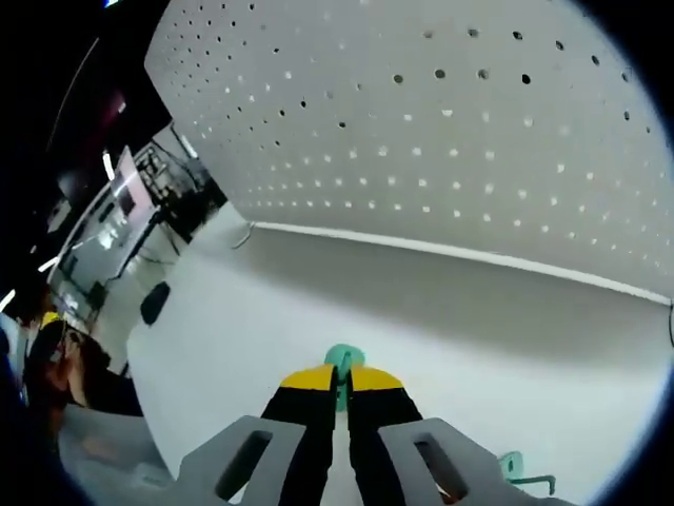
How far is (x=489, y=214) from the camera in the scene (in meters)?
0.137

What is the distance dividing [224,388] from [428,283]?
22.6cm

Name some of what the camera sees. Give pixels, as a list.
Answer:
- teal hook assembly (341, 364)

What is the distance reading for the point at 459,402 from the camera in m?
0.113

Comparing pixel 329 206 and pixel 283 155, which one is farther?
pixel 329 206

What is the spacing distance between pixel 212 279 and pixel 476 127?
377mm

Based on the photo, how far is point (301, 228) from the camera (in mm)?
293

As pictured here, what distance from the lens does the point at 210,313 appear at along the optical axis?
26.5 centimetres

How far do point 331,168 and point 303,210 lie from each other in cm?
8.4

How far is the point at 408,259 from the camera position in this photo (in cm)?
20.6

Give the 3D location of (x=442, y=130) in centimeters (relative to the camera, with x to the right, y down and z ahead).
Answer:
(6.3, -8.0, 11.0)

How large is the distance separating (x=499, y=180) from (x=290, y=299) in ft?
0.711

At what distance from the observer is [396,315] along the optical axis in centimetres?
17.5

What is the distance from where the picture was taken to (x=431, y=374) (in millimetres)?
134

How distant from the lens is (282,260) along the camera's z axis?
0.903 ft

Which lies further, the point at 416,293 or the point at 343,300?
the point at 343,300

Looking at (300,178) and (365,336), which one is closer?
(365,336)

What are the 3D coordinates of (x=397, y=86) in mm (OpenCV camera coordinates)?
(34, -104, 100)
